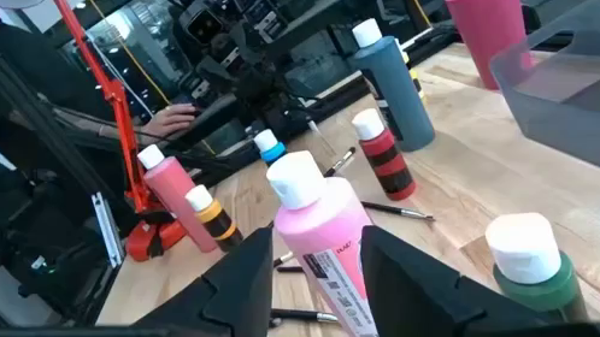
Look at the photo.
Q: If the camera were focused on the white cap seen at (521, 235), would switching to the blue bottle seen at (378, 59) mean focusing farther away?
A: Yes
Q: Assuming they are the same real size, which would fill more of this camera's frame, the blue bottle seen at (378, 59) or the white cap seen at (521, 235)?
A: The white cap
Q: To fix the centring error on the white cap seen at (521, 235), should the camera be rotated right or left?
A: Right
